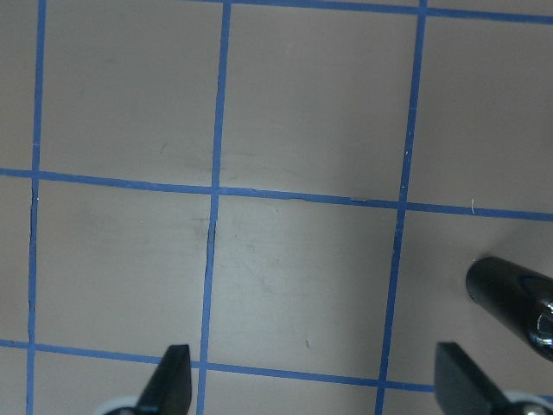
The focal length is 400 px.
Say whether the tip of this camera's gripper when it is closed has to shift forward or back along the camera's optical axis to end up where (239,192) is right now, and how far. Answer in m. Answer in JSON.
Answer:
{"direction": "forward", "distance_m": 0.358}

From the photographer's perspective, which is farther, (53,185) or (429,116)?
(53,185)

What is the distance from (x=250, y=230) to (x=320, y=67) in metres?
0.225

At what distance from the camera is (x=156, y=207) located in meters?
0.526

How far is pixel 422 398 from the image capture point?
53.0 centimetres

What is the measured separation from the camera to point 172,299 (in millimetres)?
536

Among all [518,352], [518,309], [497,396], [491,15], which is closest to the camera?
[497,396]

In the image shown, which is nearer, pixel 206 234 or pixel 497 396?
pixel 497 396

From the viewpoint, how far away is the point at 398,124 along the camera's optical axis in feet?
1.645

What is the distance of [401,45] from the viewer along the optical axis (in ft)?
1.618

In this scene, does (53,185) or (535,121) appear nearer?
(535,121)

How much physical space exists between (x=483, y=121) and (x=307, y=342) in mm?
361

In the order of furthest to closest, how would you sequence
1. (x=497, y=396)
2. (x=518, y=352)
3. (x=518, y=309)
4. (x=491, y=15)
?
(x=518, y=352)
(x=491, y=15)
(x=518, y=309)
(x=497, y=396)

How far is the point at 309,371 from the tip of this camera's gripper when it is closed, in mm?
409

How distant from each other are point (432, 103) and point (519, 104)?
10.6 centimetres

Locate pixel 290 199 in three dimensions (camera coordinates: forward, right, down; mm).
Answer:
(516, 13, -10)

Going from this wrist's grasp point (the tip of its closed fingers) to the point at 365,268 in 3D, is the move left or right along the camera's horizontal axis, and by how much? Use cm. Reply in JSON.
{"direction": "right", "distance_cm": 9.9}

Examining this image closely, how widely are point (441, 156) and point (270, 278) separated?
268 millimetres

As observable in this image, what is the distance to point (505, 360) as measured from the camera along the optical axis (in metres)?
0.521

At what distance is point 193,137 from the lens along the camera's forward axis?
20.30 inches

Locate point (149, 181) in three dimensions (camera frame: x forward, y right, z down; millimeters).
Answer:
(524, -172, -34)

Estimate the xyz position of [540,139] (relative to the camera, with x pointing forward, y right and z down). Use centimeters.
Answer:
(49.4, 32.3, -8.3)

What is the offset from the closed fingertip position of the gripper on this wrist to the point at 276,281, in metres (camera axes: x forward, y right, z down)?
(0.366, -0.016, 0.040)

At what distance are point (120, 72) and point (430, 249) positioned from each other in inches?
18.08

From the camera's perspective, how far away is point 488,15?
48.5 cm

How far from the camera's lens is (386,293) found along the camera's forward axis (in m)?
0.521

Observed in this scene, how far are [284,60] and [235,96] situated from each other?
7.6cm
